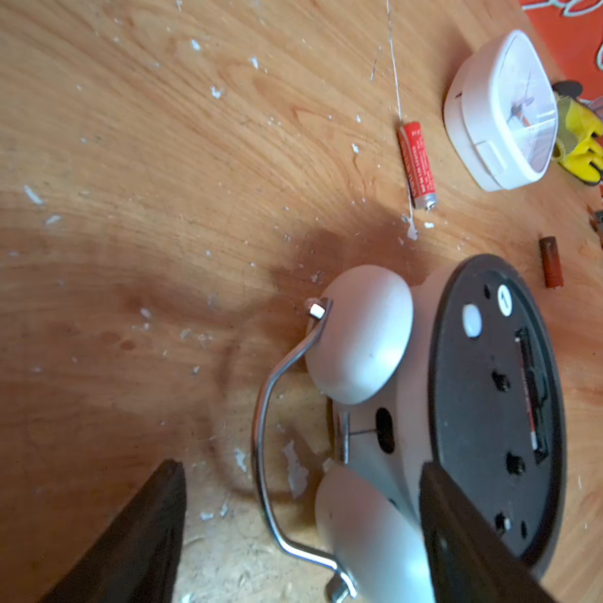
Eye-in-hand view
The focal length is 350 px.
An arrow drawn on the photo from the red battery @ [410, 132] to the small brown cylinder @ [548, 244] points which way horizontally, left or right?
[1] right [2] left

1

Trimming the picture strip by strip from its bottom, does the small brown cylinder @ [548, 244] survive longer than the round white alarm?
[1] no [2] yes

1

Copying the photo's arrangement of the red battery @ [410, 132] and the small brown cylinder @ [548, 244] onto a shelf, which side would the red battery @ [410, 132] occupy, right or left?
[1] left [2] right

1

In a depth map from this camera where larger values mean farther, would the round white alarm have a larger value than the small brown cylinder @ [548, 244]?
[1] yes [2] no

2

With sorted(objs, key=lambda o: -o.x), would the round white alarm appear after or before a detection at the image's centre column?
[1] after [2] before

2

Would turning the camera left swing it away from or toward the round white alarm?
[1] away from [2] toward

1

